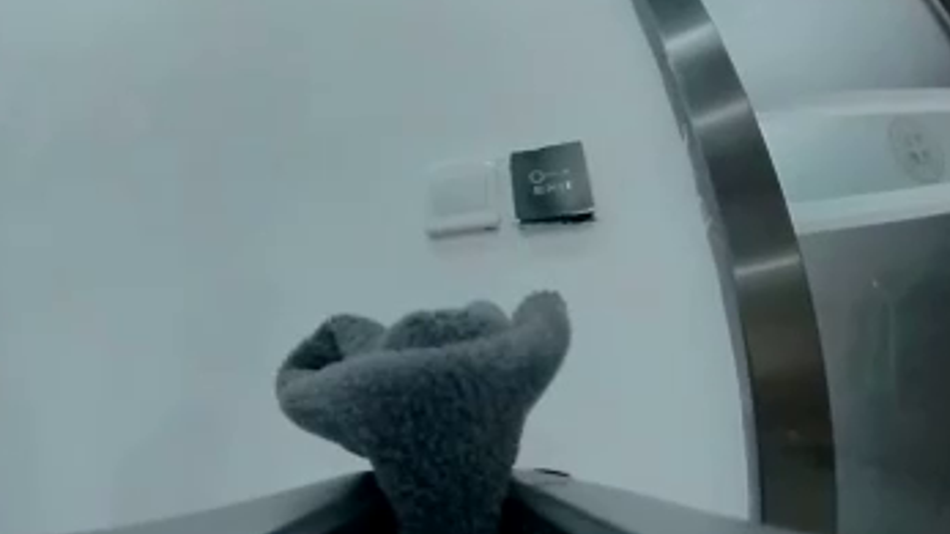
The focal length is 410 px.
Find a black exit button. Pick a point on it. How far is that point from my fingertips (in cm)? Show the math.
Where the fingertips would meet: at (422, 445), depth ≈ 10.7 cm
Black exit button: at (551, 187), depth ≈ 42.4 cm
Ahead = object depth − fingertip depth = 42.4 − 10.7 = 31.7 cm
Right of the fingertips ≈ 11.7 cm
Down from the fingertips ≈ -12.2 cm
Distance = √(ahead² + right² + down²) = √(31.7² + 11.7² + (-12.2)²) = 35.9 cm
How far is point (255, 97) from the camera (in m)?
0.634
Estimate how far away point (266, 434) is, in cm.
45.3
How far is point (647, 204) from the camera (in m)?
0.388
